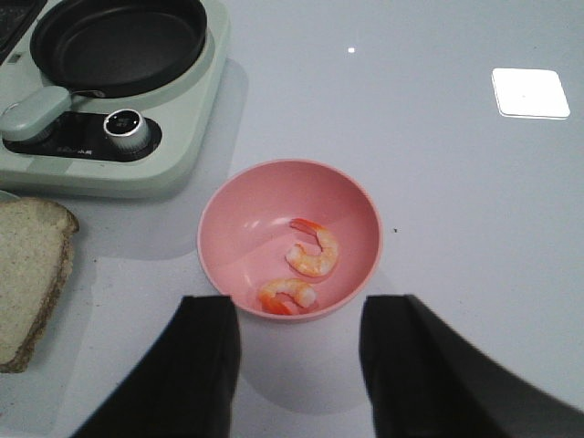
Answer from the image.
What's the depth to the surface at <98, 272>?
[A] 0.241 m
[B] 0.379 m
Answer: B
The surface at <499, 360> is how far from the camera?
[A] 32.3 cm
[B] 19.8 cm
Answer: A
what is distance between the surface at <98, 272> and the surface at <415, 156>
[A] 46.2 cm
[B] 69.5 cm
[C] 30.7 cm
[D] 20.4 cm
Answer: C
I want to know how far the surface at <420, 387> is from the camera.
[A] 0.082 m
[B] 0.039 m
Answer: A
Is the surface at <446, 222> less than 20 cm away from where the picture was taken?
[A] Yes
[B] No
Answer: B
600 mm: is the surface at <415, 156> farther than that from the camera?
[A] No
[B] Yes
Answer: A
